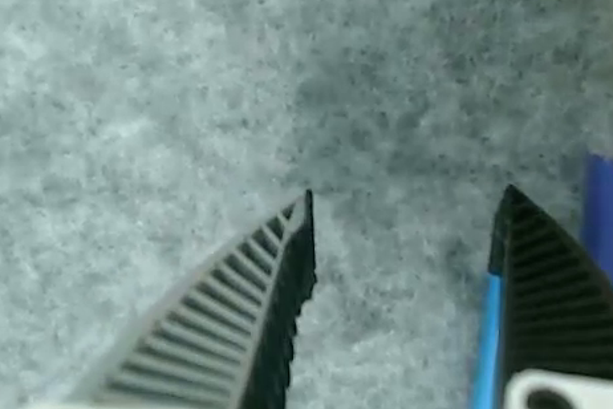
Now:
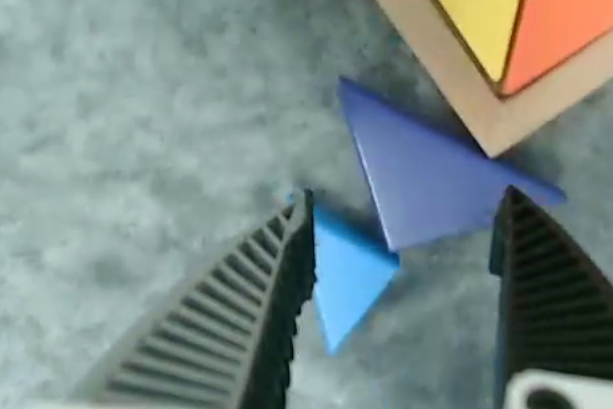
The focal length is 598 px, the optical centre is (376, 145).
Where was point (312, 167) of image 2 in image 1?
hidden
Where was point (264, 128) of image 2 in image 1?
[489, 182]
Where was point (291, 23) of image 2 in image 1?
[563, 79]
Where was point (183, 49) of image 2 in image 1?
[437, 73]
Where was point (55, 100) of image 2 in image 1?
[276, 85]
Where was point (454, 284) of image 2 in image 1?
out of view
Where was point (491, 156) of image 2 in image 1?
out of view
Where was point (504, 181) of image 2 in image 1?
out of view
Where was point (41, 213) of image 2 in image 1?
[206, 203]
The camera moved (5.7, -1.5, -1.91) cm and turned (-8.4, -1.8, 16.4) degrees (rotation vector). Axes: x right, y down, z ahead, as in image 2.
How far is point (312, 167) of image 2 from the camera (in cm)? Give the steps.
Match in image 1: hidden, so can't triangulate
Estimated depth ≈ 15.7 cm
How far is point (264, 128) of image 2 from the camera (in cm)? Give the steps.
Match in image 1: (489, 182)
Lens distortion: small
Without the rotation = (489, 182) rotated by (8.4, 1.8, -16.4) degrees = (502, 59)
Disparity in x = 502 - 264 = 238 px
Pixels from centre = 502 - 376 = 126 px
Depth = (focal length × move right - pixels from centre × move ahead) / disparity = (598 × 5.7 - 126 × (-1.91)) / 238 = (3408.6 - (-240.66)) / 238 = 3649.26 / 238 = 15.3 cm
